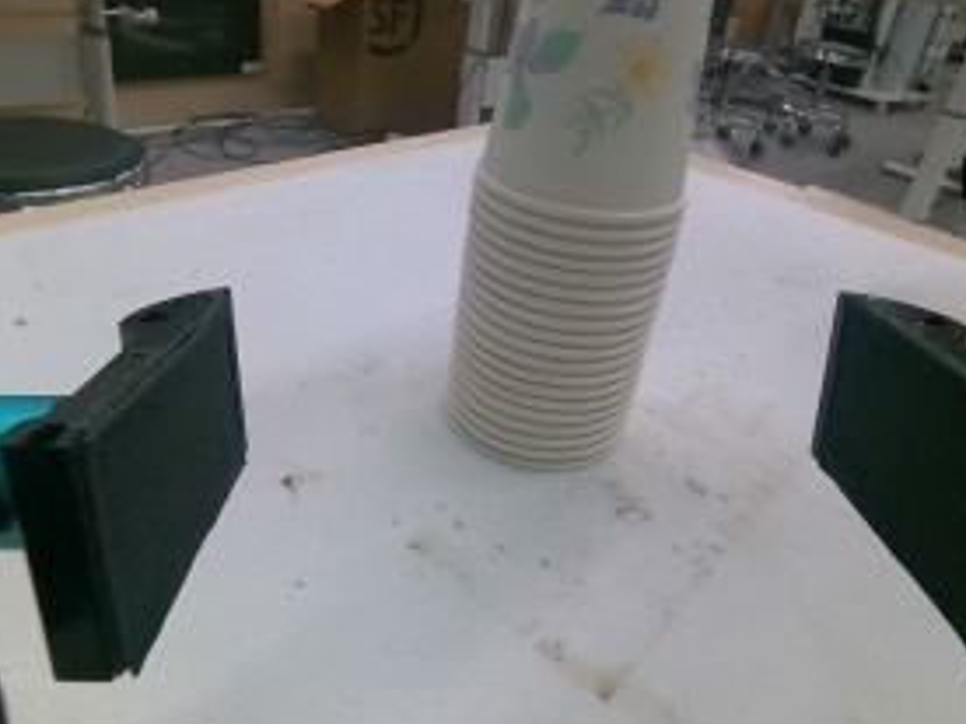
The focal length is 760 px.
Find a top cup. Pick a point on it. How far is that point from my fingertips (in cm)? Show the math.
Where the fingertips would meet: at (527, 374), depth ≈ 11.4 cm
Top cup: at (593, 117), depth ≈ 21.9 cm
Forward = object depth - fingertip depth = 21.9 - 11.4 = 10.5 cm
Right of the fingertips ≈ 2.8 cm
Down from the fingertips ≈ -6.7 cm
Total distance = sqrt(forward^2 + right^2 + down^2) = sqrt(10.5^2 + 2.8^2 + (-6.7)^2) = 12.8 cm
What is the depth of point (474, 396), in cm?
27.6
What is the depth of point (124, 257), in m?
0.38
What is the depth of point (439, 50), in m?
2.71
